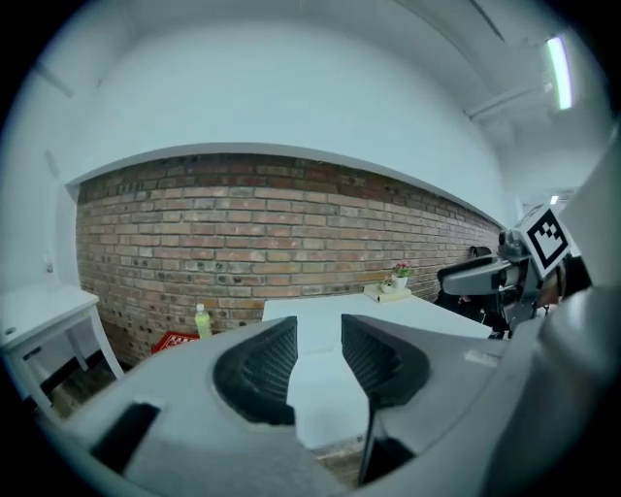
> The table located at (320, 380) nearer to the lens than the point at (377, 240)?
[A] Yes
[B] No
A
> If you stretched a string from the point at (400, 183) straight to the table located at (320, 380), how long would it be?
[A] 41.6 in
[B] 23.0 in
A
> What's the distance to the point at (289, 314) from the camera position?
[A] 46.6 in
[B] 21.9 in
B
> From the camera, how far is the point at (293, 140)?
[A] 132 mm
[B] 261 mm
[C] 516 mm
C
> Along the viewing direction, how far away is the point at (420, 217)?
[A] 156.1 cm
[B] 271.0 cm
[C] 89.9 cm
C
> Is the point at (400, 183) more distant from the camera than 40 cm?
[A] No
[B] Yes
B
